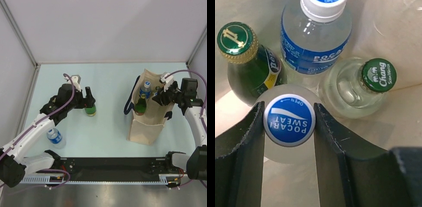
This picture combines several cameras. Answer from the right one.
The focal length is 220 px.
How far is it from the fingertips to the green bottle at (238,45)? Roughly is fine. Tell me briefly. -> 5 cm in a straight line.
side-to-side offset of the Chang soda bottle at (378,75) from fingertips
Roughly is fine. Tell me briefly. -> Maybe 7 cm to the right.
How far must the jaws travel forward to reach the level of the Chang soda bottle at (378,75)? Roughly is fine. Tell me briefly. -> Looks like 3 cm.
